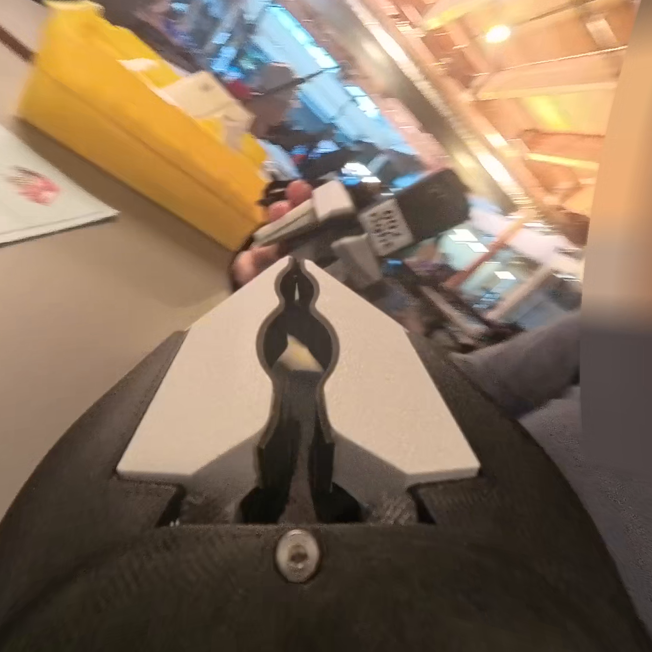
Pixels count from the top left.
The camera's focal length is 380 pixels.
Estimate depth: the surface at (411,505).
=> 6.3 centimetres
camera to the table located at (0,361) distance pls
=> 15.5 centimetres
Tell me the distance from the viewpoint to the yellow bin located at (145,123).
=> 34.3 centimetres
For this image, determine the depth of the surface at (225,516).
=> 6.4 centimetres
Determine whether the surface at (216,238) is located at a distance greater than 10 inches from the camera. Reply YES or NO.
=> YES
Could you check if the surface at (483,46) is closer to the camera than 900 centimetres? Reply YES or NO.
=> YES
